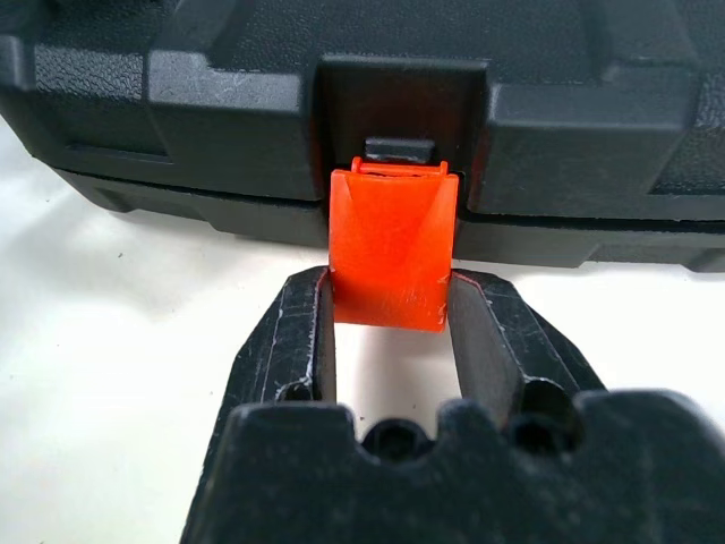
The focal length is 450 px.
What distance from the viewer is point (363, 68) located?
9.7 centimetres

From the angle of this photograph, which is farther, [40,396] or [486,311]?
[40,396]

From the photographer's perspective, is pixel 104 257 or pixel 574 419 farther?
pixel 104 257

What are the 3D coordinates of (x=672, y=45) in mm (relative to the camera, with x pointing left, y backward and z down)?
(-67, -94, -48)

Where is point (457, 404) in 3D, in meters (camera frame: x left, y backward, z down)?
(-0.014, -0.061, 0.018)

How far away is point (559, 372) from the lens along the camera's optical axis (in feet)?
0.216

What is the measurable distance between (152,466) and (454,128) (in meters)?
0.117

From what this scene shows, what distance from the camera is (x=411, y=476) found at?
0.165 feet

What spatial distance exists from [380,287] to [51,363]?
0.107 metres

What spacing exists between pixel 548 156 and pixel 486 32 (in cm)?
3.2

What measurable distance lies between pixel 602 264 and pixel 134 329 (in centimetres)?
15.1

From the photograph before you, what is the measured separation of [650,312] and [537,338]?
85 mm

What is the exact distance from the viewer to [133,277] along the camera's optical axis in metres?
0.152

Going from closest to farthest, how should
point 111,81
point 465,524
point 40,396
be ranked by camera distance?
point 465,524
point 111,81
point 40,396

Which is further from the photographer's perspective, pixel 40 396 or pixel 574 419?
pixel 40 396

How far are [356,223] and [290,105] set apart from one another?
30mm

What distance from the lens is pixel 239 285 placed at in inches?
5.79

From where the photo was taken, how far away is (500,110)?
92 millimetres

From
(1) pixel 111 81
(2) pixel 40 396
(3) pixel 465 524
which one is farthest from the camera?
(2) pixel 40 396

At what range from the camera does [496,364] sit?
0.074 meters

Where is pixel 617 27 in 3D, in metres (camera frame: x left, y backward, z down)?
(-0.058, -0.099, -0.055)

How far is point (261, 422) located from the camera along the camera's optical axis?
0.196 ft

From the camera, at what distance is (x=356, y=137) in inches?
4.26
